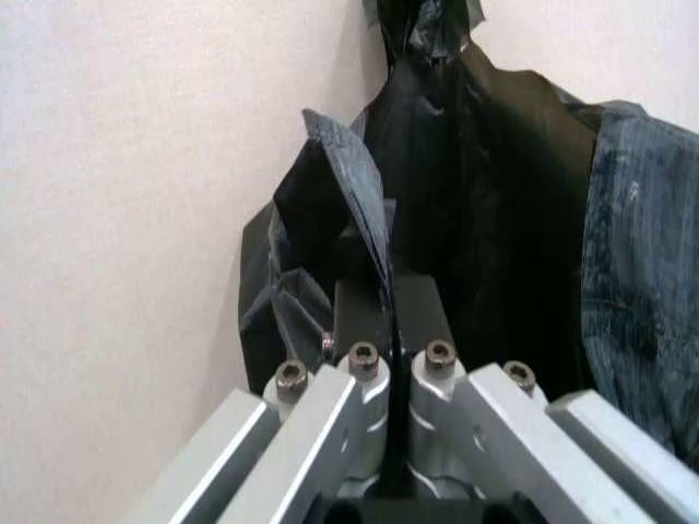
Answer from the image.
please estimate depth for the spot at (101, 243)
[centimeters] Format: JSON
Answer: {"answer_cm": 21.6}
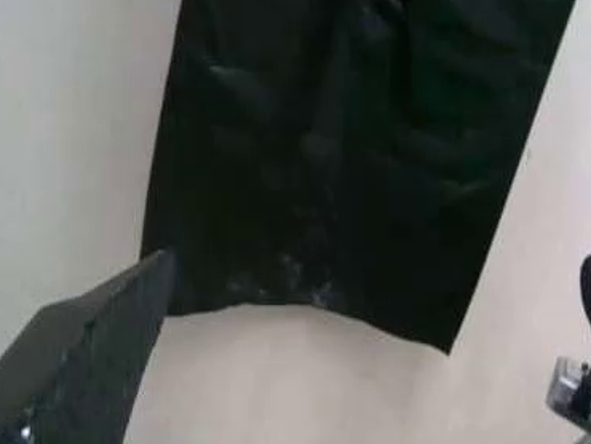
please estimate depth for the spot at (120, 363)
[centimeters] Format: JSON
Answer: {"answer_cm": 10.2}
